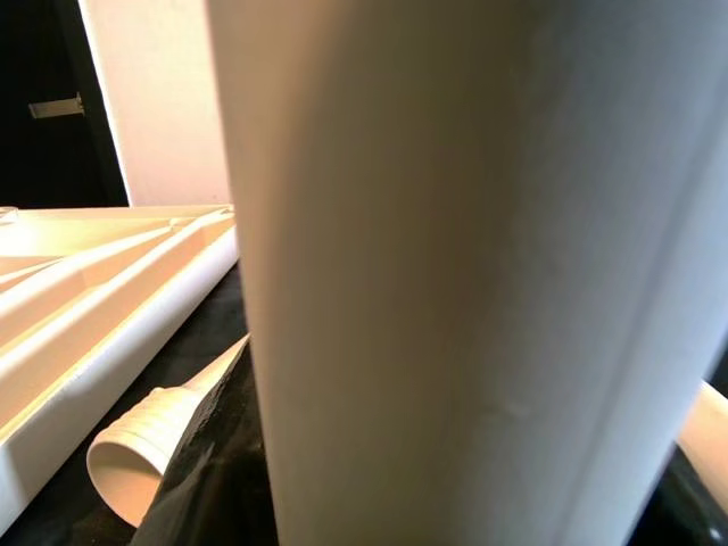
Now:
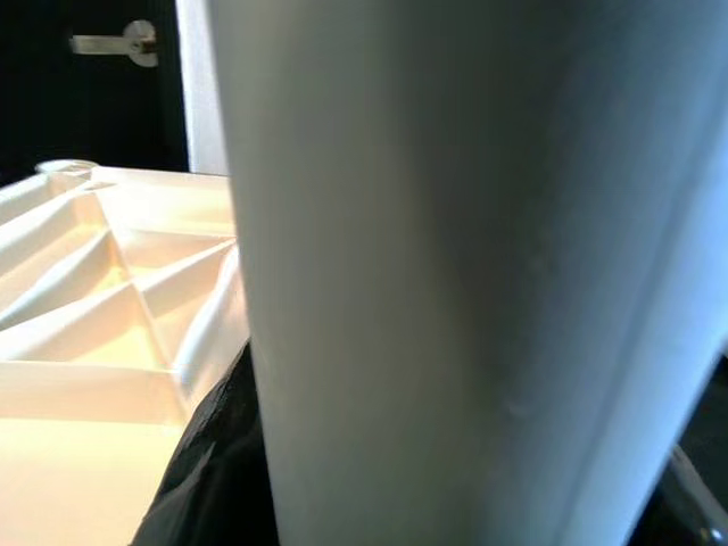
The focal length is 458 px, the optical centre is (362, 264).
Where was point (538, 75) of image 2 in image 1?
out of view
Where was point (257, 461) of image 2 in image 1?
on the gripper
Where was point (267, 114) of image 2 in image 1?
out of view
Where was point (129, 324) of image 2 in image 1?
out of view
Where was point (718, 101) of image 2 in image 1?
out of view
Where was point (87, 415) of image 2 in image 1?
out of view
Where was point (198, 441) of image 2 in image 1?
on the gripper
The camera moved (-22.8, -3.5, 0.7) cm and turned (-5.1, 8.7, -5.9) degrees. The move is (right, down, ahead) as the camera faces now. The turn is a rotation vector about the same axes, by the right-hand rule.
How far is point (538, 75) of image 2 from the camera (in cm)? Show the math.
Same point in image 1: out of view, so can't triangulate
Estimated depth ≈ 4.0 cm
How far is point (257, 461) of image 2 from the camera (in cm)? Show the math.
Same point in image 1: it moves with the camera, so can't triangulate
Estimated depth ≈ 6.3 cm
